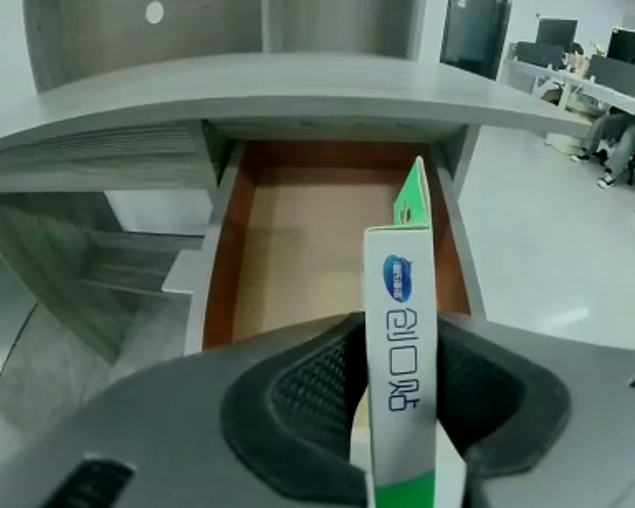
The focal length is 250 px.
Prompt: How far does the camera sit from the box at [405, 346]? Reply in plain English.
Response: The box at [405, 346] is at a depth of 8.3 centimeters.

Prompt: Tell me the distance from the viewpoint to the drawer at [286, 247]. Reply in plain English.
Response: From where the picture was taken, the drawer at [286, 247] is about 24.4 centimeters away.

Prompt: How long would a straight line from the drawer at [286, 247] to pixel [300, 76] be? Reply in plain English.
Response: The direct distance between the drawer at [286, 247] and pixel [300, 76] works out to 15.0 centimeters.

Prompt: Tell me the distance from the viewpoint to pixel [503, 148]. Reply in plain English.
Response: From where the picture was taken, pixel [503, 148] is about 152.3 centimeters away.

